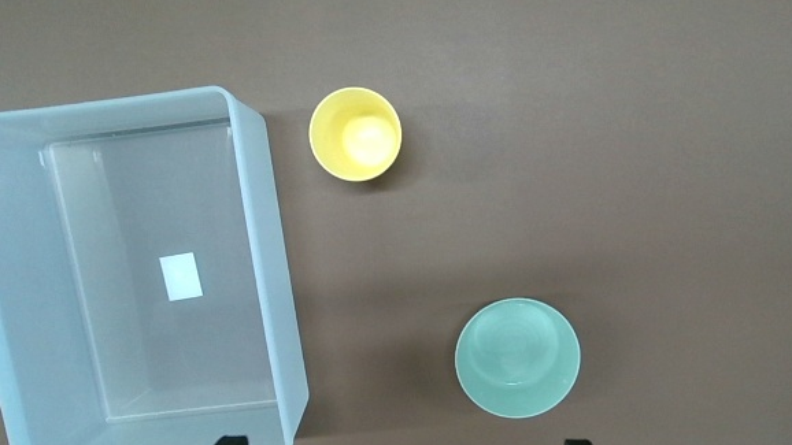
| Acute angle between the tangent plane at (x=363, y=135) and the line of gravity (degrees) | 89 |
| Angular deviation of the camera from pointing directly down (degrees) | 9 |
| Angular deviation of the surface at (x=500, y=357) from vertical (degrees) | 88 |
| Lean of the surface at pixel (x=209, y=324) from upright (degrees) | 90 |
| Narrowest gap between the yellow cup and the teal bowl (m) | 0.171 |
